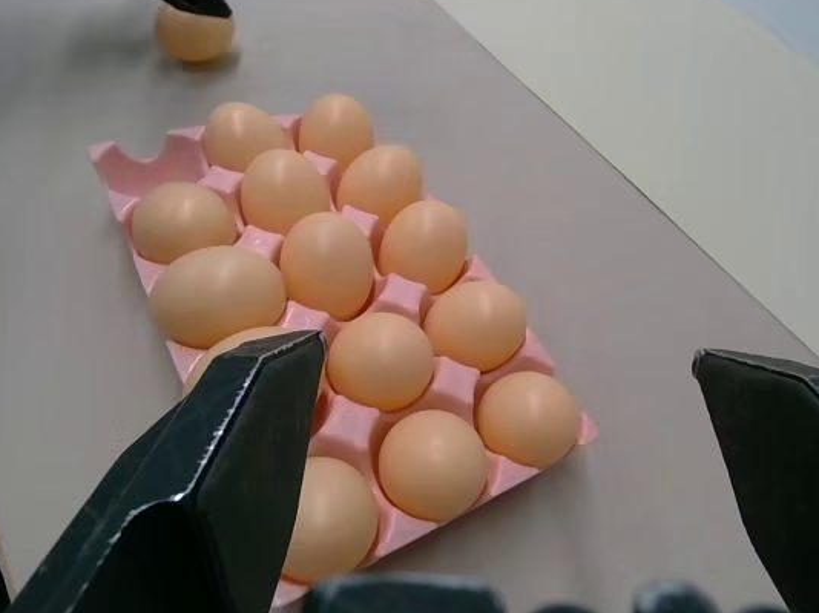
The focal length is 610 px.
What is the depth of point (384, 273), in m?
0.271
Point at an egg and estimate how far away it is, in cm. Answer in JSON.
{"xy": [220, 291], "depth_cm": 21.9}
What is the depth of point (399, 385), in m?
0.222
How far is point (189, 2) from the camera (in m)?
0.345
